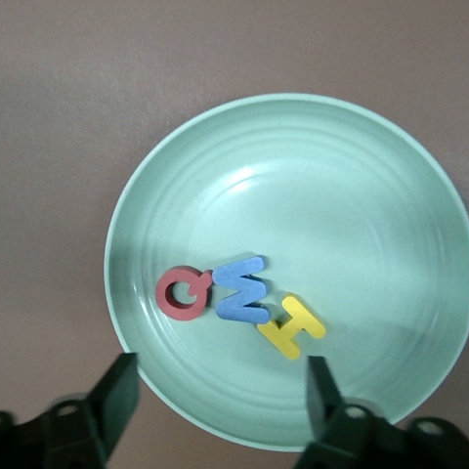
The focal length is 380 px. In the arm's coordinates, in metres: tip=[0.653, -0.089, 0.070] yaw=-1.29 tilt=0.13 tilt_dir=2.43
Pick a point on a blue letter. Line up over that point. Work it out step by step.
Blue letter: pixel (231, 276)
Spot straight below the gripper: (241, 321)
Gap right in the picture ≈ -0.004 m
Gap up in the picture ≈ 0.031 m
Picture right, in the arm's axes = (cos(yaw), sin(yaw)) = (cos(-1.29), sin(-1.29)) = (0.277, -0.961)
Picture up, in the arm's axes = (-sin(yaw), cos(yaw)) = (0.961, 0.277)
Move = gap right * picture right + gap up * picture up = -0.004 * (0.277, -0.961) + 0.031 * (0.961, 0.277) = (0.029, 0.012) m
Goal = tip + move = (0.653, -0.089) + (0.029, 0.012) = (0.682, -0.077) m
Distance to move = sqrt(0.029^2 + 0.012^2) = 0.031 m
Lined up already (within 0.02 m)? 0.031 >= 0.02, so no
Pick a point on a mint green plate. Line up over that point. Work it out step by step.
Mint green plate: pixel (309, 183)
Spot straight below the gripper: (241, 321)
Gap right in the picture ≈ 0.041 m
Gap up in the picture ≈ 0.083 m
Picture right, in the arm's axes = (cos(yaw), sin(yaw)) = (cos(-1.29), sin(-1.29)) = (0.277, -0.961)
Picture up, in the arm's axes = (-sin(yaw), cos(yaw)) = (0.961, 0.277)
Move = gap right * picture right + gap up * picture up = 0.041 * (0.277, -0.961) + 0.083 * (0.961, 0.277) = (0.091, -0.016) m
Goal = tip + move = (0.653, -0.089) + (0.091, -0.016) = (0.744, -0.105) m
Distance to move = sqrt(0.091^2 + (-0.016)^2) = 0.092 m
Lined up already (within 0.02 m)? 0.092 >= 0.02, so no
